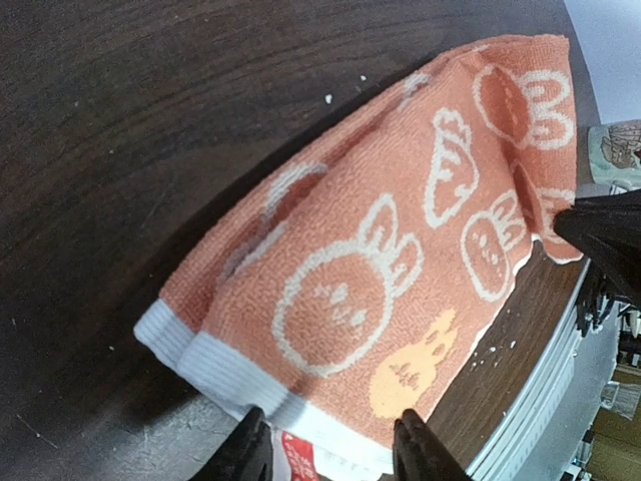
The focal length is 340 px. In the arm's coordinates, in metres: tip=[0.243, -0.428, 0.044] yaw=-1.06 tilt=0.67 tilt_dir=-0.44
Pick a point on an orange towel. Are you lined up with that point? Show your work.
Orange towel: pixel (335, 303)
Going straight down, the gripper lands at: (307, 405)
Gap right in the picture ~ 0.008 m
Gap up in the picture ~ 0.035 m
Picture right, in the arm's axes = (cos(yaw), sin(yaw)) = (cos(-1.06), sin(-1.06)) = (0.489, -0.872)
Picture up, in the arm's axes = (-sin(yaw), cos(yaw)) = (0.872, 0.489)
Move = gap right * picture right + gap up * picture up = 0.008 * (0.489, -0.872) + 0.035 * (0.872, 0.489) = (0.034, 0.010) m
Goal = tip + move = (0.243, -0.428) + (0.034, 0.010) = (0.277, -0.418) m
Distance to move = sqrt(0.034**2 + 0.010**2) = 0.035 m
Lined up (within 0.02 m)? 0.035 >= 0.02, so no
